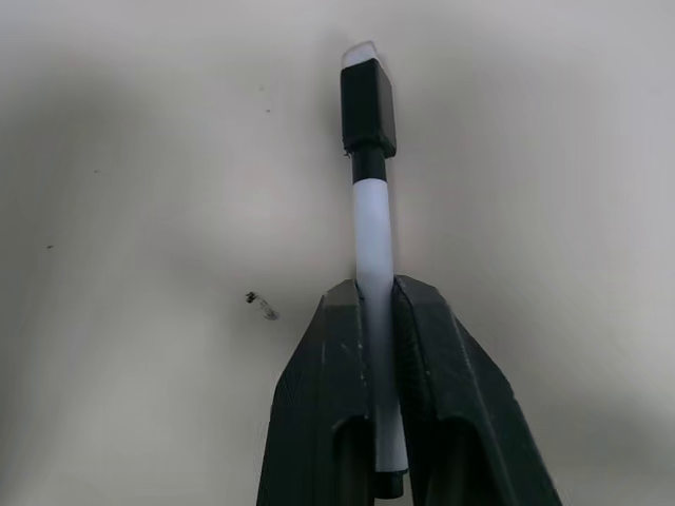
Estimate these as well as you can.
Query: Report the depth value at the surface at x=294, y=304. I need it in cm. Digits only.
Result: 10.8
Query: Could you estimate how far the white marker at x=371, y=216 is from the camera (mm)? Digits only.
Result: 99
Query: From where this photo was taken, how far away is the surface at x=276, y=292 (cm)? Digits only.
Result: 11.0
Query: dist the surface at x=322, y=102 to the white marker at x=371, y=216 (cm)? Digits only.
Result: 4.7
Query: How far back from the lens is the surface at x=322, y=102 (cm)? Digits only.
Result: 12.5
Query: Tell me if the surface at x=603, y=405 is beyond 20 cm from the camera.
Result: No.
